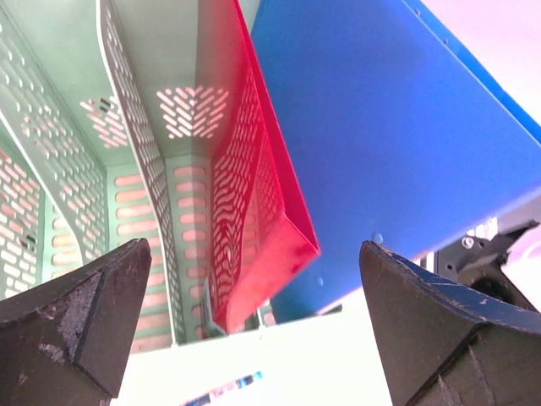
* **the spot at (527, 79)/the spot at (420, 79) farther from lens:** The spot at (527, 79)
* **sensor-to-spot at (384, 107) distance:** 23.4 cm
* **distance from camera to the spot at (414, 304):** 10.0 cm
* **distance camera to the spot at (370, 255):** 13.7 cm
